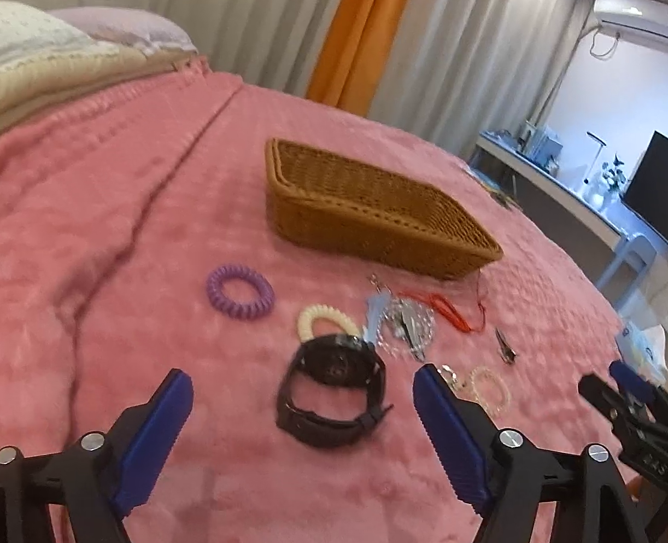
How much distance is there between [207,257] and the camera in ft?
0.85

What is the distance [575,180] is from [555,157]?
0.881 ft

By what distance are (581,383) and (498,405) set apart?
8.2cm

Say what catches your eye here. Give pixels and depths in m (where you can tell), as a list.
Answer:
- wicker basket (376, 206)
- pink blanket (32, 305): 0.124 m

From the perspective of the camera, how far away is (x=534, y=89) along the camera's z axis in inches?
78.68

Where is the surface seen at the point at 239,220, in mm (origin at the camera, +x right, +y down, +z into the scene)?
(-94, -51, 324)

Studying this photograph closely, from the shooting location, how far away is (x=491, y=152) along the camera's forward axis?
2056 millimetres

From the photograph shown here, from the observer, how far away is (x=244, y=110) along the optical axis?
0.78 meters

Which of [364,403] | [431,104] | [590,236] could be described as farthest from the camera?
[431,104]

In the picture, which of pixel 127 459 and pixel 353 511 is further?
pixel 353 511

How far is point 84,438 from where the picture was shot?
59 mm

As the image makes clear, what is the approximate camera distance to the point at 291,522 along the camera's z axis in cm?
12.6

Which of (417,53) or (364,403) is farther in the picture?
(417,53)

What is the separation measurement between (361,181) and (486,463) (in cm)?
43.0

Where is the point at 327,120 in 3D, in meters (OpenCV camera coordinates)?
(-0.013, -0.499, 1.033)

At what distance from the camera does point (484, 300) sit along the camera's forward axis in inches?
15.13

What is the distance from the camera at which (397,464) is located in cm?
17.2

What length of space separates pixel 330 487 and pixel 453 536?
8.3 cm
